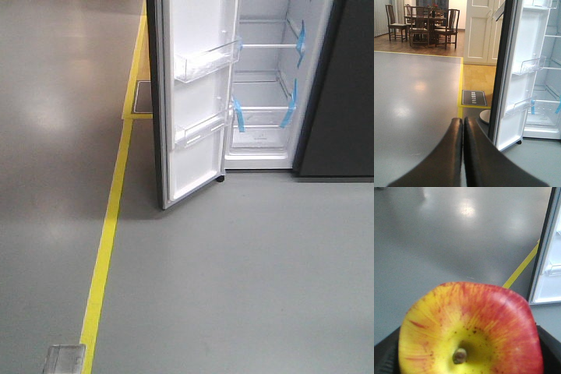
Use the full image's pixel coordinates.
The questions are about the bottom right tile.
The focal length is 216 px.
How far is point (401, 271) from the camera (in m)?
1.934
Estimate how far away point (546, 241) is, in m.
1.142
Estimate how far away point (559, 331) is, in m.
1.450
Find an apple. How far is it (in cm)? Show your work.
Position in the image: (471, 340)
Edges: (399, 339), (538, 339)
Size in the image = 538 − 399 = 139 px
Actual size ≈ 6.0 cm
Distance from the camera = focal length × actual size ÷ size in the image = 216 × 6.0 ÷ 139 = 9.3 cm
